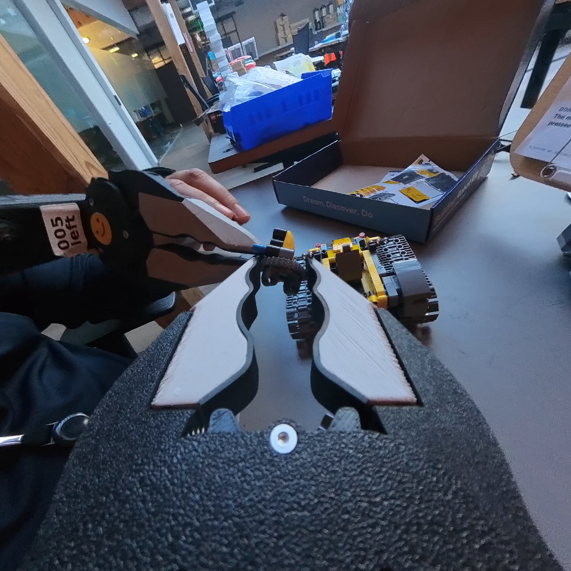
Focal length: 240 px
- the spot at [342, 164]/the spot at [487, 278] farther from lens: The spot at [342, 164].
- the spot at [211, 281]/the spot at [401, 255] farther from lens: The spot at [401, 255].
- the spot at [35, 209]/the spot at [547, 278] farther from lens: The spot at [547, 278].
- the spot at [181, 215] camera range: 157 mm.
